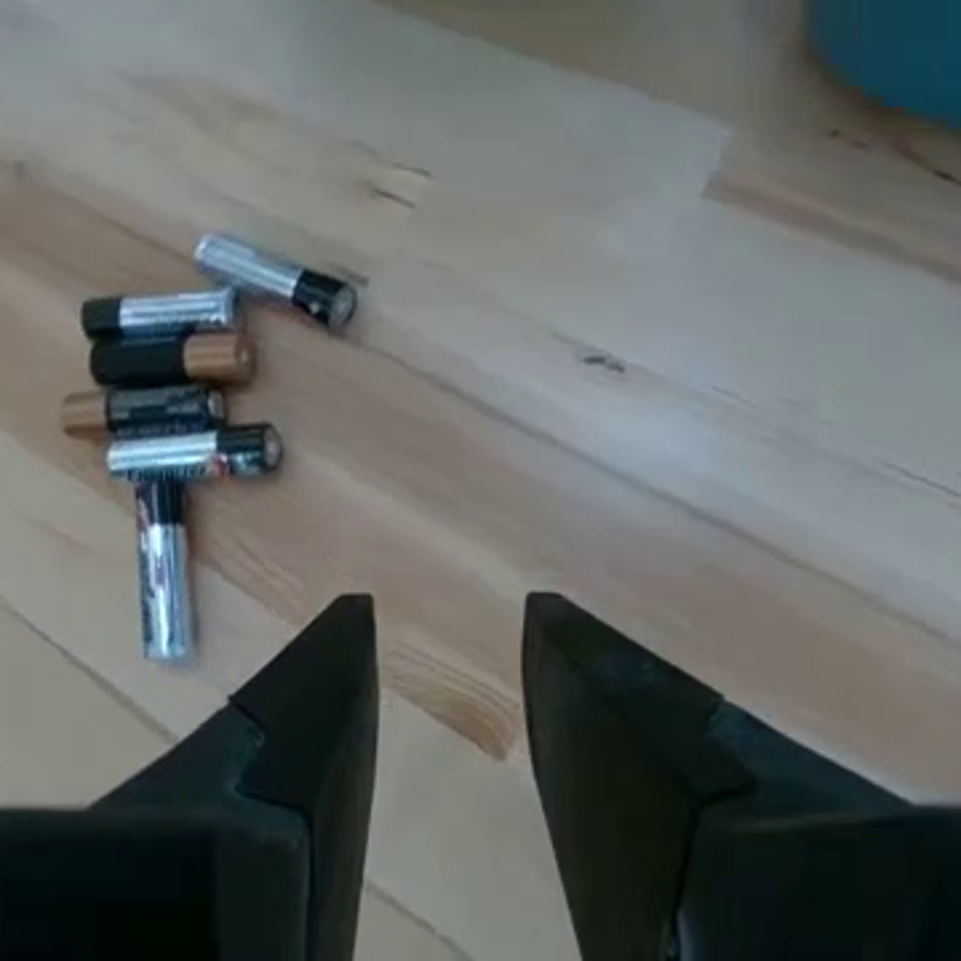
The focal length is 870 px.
If the black-and-silver battery at (324, 294) is the target, which direction of camera turn would correct the aim, right or left?
left
Would shoving the black-and-copper battery at (209, 359) rightward bring it closer to the middle of the picture?
yes
